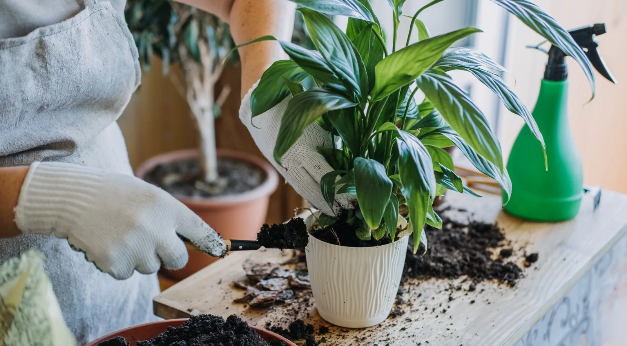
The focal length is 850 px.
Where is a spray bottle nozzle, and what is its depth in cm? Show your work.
Pixel: (588, 47)
Edges: (544, 71), (606, 32)
Apparent span = sqrt((606 - 544)^2 + (71 - 32)^2) = 73 px
Physical span: about 9.2 cm
Depth = focal length * physical span / apparent span = 850 * 9.2 / 73 = 107.1 cm
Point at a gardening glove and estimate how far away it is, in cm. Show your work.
Pixel: (111, 219)
Edges: (20, 191), (225, 252)
Apparent span = sqrt((225 - 20)^2 + (252 - 191)^2) = 214 px
Physical span: about 20.9 cm
Depth = focal length * physical span / apparent span = 850 * 20.9 / 214 = 83.0 cm
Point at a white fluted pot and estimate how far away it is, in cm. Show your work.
Pixel: (356, 280)
Edges: (312, 286), (402, 272)
Apparent span = sqrt((402 - 312)^2 + (286 - 272)^2) = 91 px
Physical span: about 9.7 cm
Depth = focal length * physical span / apparent span = 850 * 9.7 / 91 = 90.6 cm
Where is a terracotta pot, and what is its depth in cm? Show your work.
Pixel: (222, 208)
Edges: (163, 270), (273, 169)
Apparent span = sqrt((273 - 163)^2 + (270 - 169)^2) = 149 px
Physical span: about 28.2 cm
Depth = focal length * physical span / apparent span = 850 * 28.2 / 149 = 160.9 cm
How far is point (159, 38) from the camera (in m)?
1.519
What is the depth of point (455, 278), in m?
1.001
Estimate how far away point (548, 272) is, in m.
1.008
